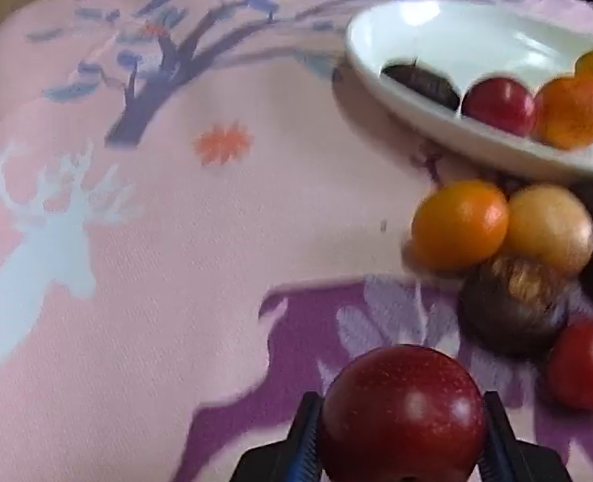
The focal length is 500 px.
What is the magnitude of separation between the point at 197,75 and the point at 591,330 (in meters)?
0.28

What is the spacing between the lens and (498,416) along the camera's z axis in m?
0.10

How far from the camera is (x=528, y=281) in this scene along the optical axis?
17.0cm

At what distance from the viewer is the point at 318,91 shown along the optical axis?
0.30 metres

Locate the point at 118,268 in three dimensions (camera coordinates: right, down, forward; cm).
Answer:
(-7.6, 1.0, 20.1)

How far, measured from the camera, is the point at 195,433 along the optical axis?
0.15m

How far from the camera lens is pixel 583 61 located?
1.061ft

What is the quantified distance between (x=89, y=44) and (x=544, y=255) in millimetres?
382

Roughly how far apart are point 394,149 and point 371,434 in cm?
19.5

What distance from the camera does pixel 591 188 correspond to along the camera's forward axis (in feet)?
0.66

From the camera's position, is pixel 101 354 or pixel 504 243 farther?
pixel 504 243

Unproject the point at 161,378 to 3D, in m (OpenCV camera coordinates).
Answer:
(-0.048, 0.046, 0.164)

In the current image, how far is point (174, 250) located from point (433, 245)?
0.11 metres

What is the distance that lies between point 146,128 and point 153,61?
3.78 inches

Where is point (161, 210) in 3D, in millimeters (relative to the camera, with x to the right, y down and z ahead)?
(-64, -15, 227)

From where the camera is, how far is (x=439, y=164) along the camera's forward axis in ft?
0.83

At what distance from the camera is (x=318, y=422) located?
108 millimetres

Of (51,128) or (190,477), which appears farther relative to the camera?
(51,128)

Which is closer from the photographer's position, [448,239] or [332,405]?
[332,405]

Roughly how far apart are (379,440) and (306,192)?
15.7 cm

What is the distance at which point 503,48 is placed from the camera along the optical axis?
0.37m

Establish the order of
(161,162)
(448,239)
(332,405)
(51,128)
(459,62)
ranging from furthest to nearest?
(459,62)
(51,128)
(161,162)
(448,239)
(332,405)

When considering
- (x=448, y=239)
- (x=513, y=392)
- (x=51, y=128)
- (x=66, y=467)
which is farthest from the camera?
(x=51, y=128)
